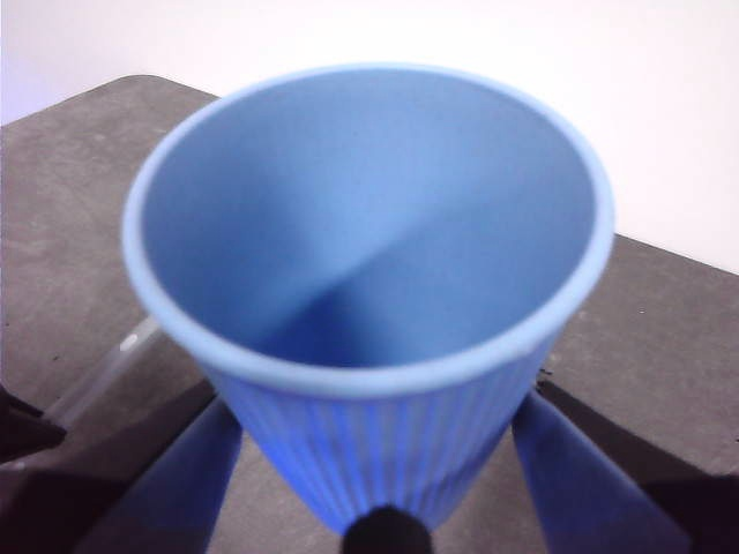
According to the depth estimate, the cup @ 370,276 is 145 mm from the camera.
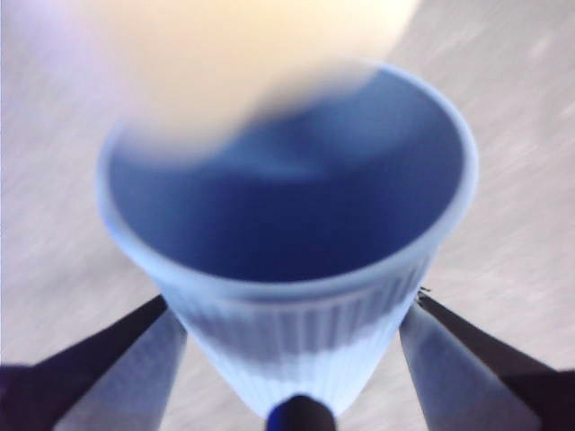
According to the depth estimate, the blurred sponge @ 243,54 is 121 mm from the camera.
